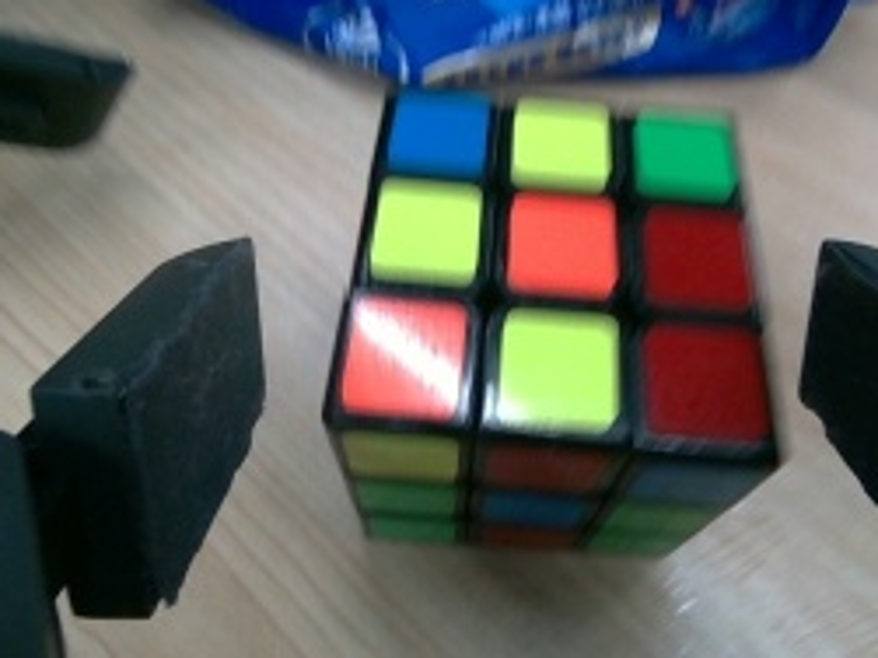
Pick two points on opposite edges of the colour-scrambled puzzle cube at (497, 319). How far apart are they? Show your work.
Physical size ~ 5.0 cm
Opposite edges: (344, 313), (760, 330)
Size in the image = sqrt((760 - 344)**2 + (330 - 313)**2) = 416 px
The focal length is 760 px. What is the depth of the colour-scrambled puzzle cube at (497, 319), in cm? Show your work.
Depth = focal length * physical size / size in the image = 760 * 5.0 / 416 = 9.1 cm
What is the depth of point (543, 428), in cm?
8.4
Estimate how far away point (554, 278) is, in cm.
9.5
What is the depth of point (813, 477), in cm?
13.5
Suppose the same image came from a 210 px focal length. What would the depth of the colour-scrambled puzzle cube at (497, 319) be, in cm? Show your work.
Depth = focal length * physical size / size in the image = 210 * 5.0 / 416 = 2.5 cm
